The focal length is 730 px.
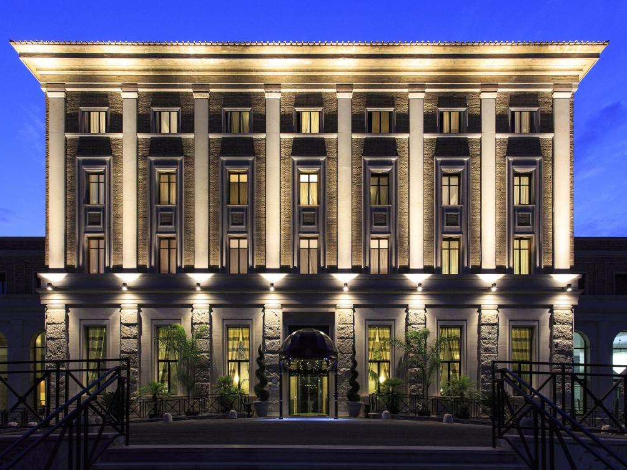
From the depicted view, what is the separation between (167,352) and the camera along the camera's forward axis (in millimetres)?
35506

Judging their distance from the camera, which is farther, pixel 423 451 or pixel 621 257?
pixel 621 257

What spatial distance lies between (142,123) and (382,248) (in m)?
13.5

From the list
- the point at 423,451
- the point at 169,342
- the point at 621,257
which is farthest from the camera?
the point at 621,257

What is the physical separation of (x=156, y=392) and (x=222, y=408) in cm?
312

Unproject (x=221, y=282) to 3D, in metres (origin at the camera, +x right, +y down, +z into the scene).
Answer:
(-4.47, 2.31, 35.44)

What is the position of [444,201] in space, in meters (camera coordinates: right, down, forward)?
(6.52, -1.65, 36.37)

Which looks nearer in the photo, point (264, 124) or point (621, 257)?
point (264, 124)

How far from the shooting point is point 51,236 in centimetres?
3567

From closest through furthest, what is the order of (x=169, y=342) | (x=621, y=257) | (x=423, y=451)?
(x=423, y=451) → (x=169, y=342) → (x=621, y=257)

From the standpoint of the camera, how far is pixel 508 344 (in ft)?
117

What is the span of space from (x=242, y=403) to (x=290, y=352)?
3616mm

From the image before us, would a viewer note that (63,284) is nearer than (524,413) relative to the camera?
No

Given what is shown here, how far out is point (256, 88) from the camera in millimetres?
36471

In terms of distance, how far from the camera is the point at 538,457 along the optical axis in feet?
40.7

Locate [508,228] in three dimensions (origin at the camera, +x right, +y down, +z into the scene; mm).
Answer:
(9614, -309, 36054)

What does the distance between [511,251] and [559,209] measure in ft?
10.4

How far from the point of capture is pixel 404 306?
3553 centimetres

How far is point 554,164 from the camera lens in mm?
36240

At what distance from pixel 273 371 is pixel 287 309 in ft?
9.99

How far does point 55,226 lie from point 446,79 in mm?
20711

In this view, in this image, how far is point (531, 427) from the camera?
12.7 meters

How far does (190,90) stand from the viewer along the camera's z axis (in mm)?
36505
